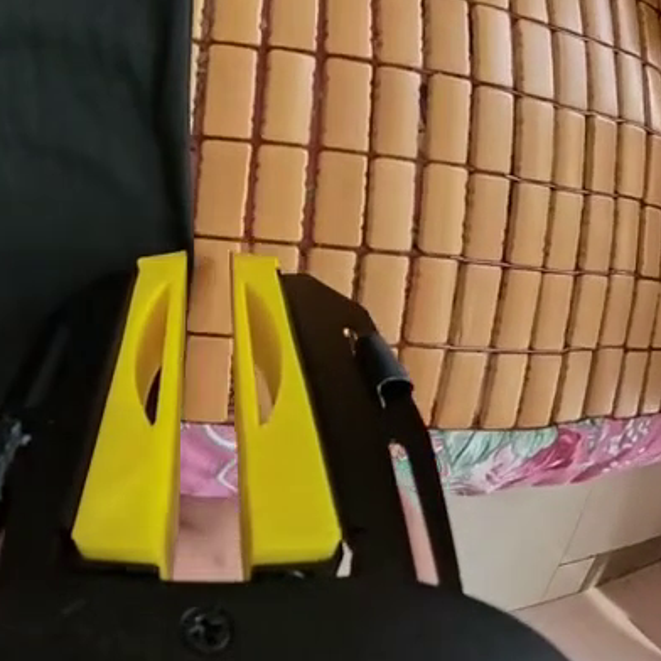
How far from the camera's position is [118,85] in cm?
17.2

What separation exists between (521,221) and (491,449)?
128 millimetres

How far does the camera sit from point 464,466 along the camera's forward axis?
0.276 metres

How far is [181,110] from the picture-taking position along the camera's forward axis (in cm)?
18.0

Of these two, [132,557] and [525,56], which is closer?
[132,557]

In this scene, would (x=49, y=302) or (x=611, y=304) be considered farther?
(x=611, y=304)

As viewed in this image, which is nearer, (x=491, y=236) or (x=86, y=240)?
(x=86, y=240)

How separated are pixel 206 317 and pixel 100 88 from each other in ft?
0.374

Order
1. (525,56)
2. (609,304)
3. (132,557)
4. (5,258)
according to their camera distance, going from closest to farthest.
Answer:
(132,557) → (5,258) → (525,56) → (609,304)

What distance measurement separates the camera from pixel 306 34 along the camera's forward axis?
18.8cm

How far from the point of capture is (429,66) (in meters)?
0.207

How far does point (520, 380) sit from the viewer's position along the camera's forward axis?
10.27 inches

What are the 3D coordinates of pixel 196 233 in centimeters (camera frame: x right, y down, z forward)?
(-5.8, -4.2, 19.7)

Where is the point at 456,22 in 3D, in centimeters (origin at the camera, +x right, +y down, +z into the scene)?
(7.1, -14.8, 20.5)

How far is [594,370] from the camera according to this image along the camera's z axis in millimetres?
277

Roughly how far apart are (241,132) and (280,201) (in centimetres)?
3.5

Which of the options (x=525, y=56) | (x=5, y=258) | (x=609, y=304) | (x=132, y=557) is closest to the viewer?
(x=132, y=557)

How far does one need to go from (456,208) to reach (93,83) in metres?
0.179

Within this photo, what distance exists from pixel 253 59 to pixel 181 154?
2.13 inches

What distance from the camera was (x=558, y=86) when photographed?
0.227 metres

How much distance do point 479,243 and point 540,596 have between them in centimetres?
152.3

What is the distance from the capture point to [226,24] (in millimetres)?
177

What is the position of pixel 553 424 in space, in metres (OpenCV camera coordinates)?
(0.137, 0.058, 0.278)
